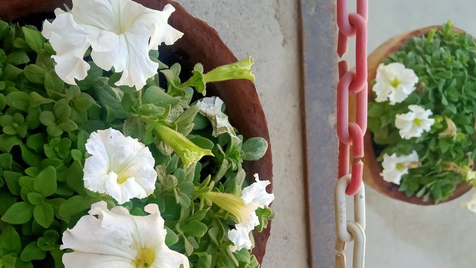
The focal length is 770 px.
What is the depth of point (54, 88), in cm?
55.7
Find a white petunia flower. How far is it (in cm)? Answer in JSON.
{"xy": [107, 34], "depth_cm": 49.0}
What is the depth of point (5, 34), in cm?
57.9
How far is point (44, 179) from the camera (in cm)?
52.8
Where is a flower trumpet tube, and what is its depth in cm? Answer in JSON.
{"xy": [181, 145], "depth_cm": 52.2}
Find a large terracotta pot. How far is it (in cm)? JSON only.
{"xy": [34, 9], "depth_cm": 59.8}
